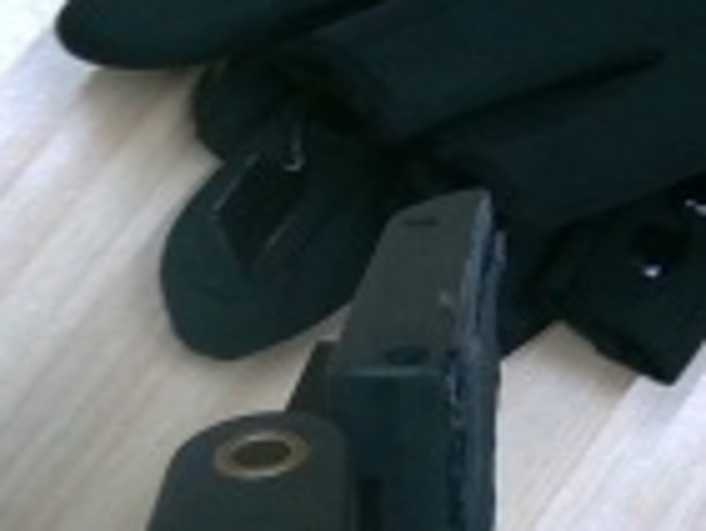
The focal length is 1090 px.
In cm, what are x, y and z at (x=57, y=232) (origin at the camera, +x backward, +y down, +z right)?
(-19.1, -0.5, -4.7)

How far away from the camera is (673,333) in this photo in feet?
0.606

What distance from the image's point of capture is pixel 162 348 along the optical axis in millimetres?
188

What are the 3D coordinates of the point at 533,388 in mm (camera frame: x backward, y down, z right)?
(-193, 22, 33)

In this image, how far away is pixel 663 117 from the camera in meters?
0.187

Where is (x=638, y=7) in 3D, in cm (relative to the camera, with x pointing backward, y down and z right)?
(-18.8, -4.6, 5.1)

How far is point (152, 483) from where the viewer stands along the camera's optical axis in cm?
18.2

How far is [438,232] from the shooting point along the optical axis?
107mm

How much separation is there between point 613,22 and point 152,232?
3.43 inches

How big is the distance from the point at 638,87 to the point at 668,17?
1.4cm

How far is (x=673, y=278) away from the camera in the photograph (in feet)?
0.613

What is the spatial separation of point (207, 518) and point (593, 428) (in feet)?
0.428

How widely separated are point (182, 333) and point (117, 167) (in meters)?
0.033

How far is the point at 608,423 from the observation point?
0.193 metres

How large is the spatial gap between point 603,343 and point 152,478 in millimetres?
78

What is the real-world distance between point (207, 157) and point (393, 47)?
39 mm

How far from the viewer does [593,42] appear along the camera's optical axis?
18.6cm

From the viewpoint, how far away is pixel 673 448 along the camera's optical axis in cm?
19.3
